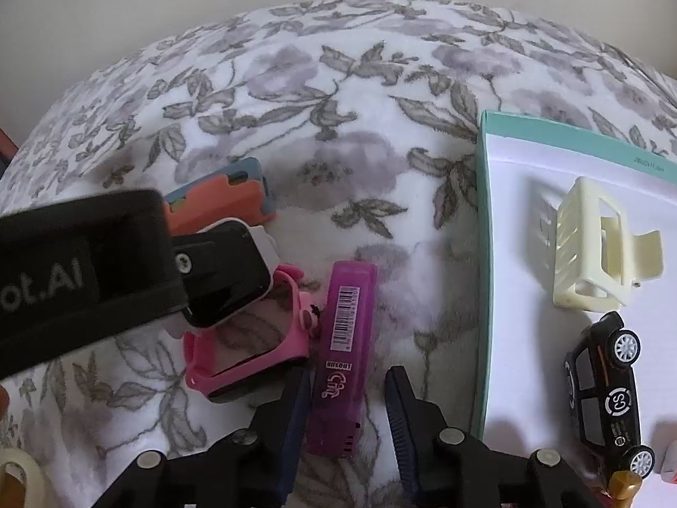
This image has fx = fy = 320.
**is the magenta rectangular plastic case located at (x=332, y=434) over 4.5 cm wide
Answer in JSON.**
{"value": false}

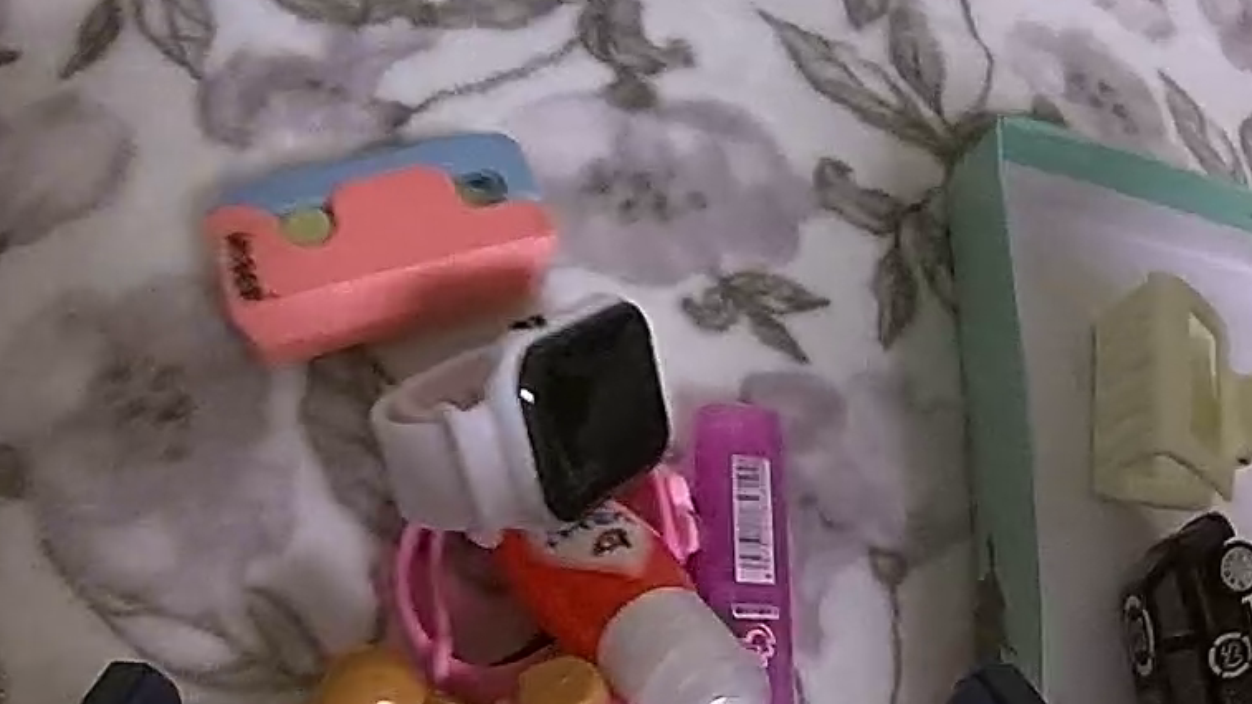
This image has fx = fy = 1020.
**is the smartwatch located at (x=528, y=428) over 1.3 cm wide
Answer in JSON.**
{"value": true}

